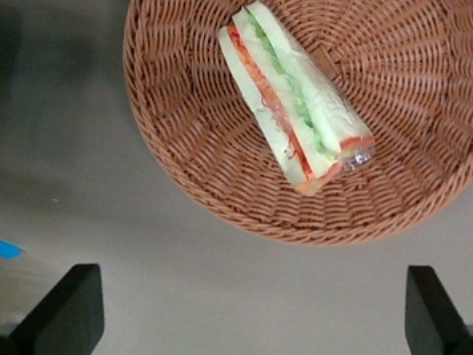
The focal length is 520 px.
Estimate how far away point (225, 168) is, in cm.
45.2
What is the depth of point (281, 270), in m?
0.52
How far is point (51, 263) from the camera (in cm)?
54.9
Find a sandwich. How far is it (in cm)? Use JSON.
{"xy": [317, 139], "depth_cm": 33.7}
